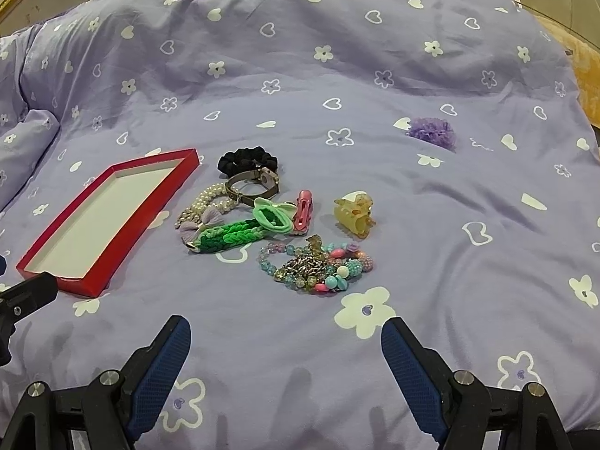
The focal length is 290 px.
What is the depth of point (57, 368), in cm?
16.9
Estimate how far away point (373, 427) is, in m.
0.136
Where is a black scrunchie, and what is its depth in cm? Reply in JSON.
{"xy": [248, 159], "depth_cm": 37.4}
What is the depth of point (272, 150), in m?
0.418
